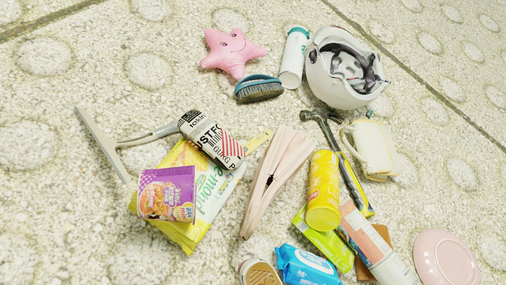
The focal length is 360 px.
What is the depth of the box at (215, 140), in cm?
75.7
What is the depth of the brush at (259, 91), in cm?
96.8
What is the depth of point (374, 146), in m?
0.925
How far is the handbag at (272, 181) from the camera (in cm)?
75.5
